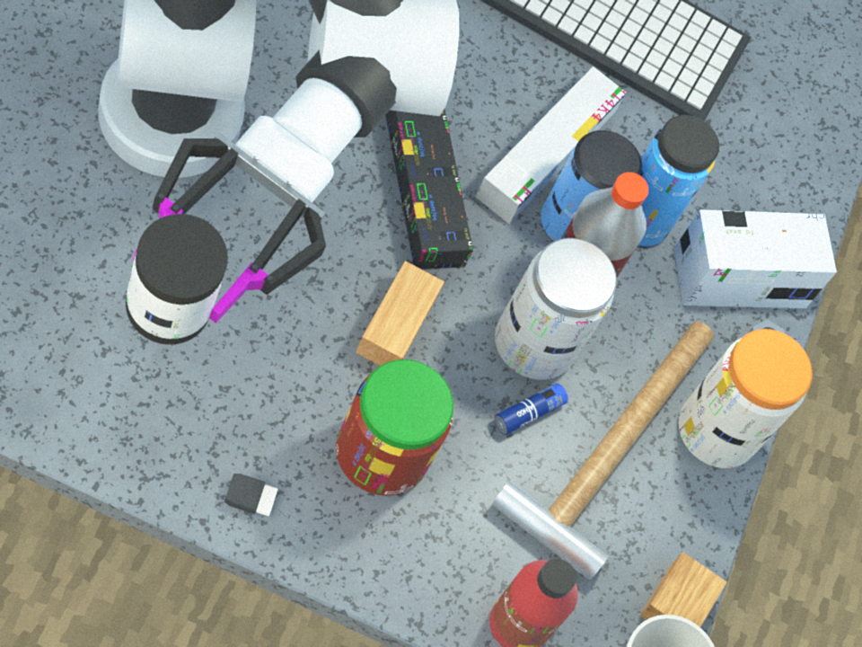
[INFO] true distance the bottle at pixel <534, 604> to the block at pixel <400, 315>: 0.31 metres
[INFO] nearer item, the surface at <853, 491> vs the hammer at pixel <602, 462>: The hammer at pixel <602, 462>
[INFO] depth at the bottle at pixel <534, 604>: 1.62 metres
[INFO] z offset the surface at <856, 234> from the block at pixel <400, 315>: 1.26 metres
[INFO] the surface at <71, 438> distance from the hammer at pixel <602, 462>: 0.47 metres
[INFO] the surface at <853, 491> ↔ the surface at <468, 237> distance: 1.19 metres
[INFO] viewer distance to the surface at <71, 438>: 1.69 metres
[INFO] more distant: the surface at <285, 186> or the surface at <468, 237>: The surface at <468, 237>
